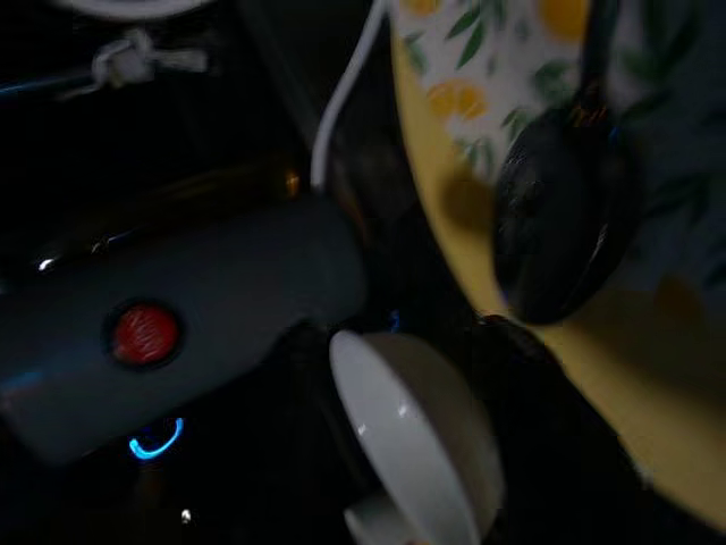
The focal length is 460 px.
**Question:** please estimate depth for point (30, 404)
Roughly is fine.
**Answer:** 0.28 m

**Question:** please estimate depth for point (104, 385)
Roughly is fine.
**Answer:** 0.30 m

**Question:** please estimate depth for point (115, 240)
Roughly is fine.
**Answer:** 0.38 m

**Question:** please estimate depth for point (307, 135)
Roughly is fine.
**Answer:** 0.41 m

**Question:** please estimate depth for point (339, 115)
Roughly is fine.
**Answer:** 0.39 m

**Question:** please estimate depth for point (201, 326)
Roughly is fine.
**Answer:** 0.32 m

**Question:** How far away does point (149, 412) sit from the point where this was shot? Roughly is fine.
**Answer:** 0.32 m

